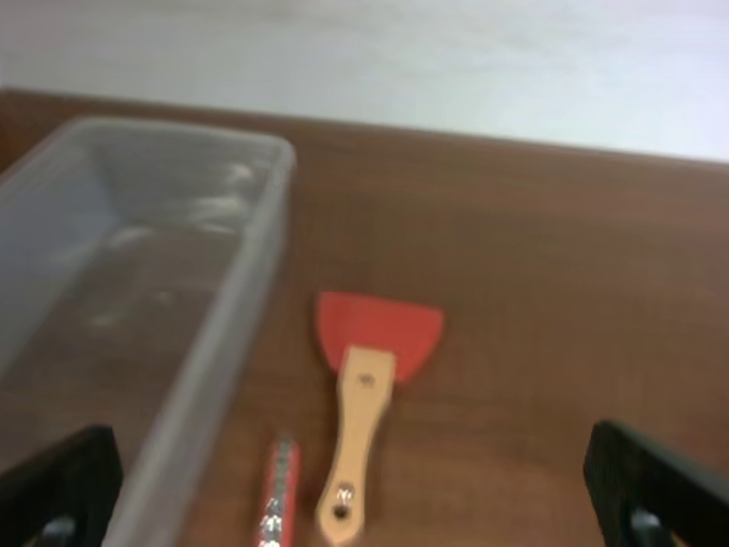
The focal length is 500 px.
Range to the spot at (x=325, y=421)? I need it in mm. No need to be exact. Leave out the unit.
326
Quick one: depth of the spot at (x=640, y=252)? I need it in mm. No need to be exact. Leave out the unit.
477
Depth of the spot at (x=90, y=350) from the viewer? I need it in mm. No need to be exact. Leave out the unit.
353
Find how much deeper the spot at (x=564, y=122) is than the spot at (x=183, y=166) in this image. I need it in mm. No need to be exact. Leave out the unit.
191
I'd like the distance from the camera to the spot at (x=82, y=105). I need it in mm. No need to be exact. Leave out the unit.
622
What depth does the camera see the spot at (x=75, y=453) at? I need it in mm. No need to be exact. Leave out the unit.
80
